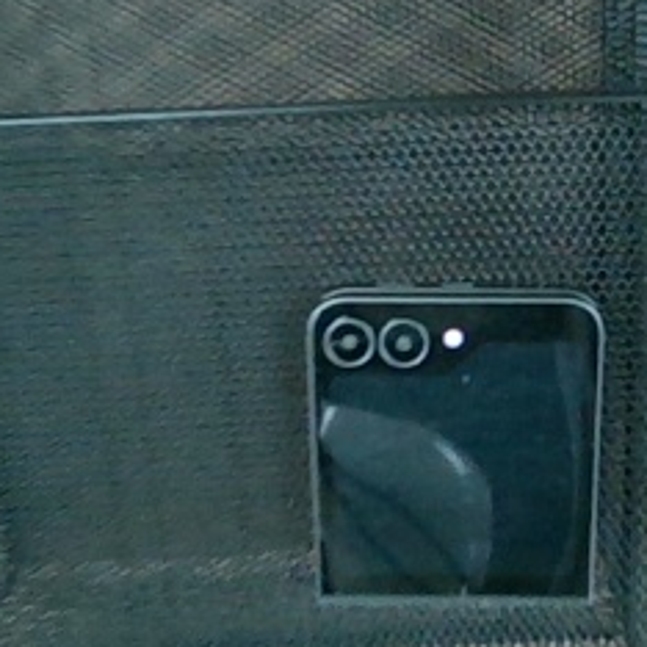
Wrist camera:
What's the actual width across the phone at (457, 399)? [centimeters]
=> 7.2
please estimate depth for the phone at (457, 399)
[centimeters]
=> 26.5
